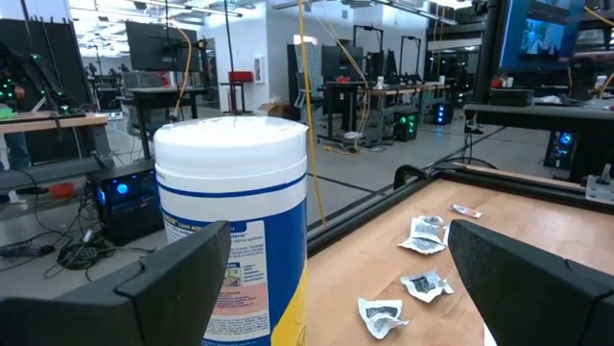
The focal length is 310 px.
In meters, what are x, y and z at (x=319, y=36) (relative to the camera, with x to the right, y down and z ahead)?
(0.182, -2.407, 5.337)

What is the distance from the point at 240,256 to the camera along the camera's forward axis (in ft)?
0.638

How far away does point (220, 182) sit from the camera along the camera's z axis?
0.178 metres

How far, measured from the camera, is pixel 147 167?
2.118 meters

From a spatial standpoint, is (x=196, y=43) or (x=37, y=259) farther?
(x=196, y=43)

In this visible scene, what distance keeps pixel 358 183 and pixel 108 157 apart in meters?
2.140

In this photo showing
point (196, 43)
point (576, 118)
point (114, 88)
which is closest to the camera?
point (576, 118)

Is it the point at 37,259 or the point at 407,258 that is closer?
the point at 407,258

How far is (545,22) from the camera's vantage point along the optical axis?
106.9 centimetres

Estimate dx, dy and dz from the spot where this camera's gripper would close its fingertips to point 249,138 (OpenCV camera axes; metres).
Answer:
(-0.045, -0.041, 0.074)

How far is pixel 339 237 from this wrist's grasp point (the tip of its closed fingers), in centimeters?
37.9

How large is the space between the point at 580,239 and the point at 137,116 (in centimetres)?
252.0

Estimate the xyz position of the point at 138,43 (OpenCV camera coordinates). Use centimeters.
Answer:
(-112.4, -86.9, 202.8)

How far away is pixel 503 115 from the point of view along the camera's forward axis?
1031 millimetres

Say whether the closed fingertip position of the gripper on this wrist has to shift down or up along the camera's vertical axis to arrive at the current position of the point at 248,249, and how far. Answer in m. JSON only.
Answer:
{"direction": "down", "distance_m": 0.027}

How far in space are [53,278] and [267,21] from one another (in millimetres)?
5296

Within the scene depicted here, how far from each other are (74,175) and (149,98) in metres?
0.712

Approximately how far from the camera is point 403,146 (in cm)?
460.6

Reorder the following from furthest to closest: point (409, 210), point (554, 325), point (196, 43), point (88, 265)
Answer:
point (196, 43) → point (88, 265) → point (409, 210) → point (554, 325)

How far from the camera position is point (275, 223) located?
19.6 centimetres

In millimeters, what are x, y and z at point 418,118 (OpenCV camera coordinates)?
(1899, -993, 5385)

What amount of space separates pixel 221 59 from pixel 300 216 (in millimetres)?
6200

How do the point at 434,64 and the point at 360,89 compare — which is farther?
the point at 434,64

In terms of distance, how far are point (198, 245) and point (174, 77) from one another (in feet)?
8.992

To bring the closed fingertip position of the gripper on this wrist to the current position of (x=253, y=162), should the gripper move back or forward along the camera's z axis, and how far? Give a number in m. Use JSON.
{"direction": "forward", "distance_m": 0.070}

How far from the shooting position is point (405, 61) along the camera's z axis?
5.716 m

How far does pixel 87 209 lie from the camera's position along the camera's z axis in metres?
2.155
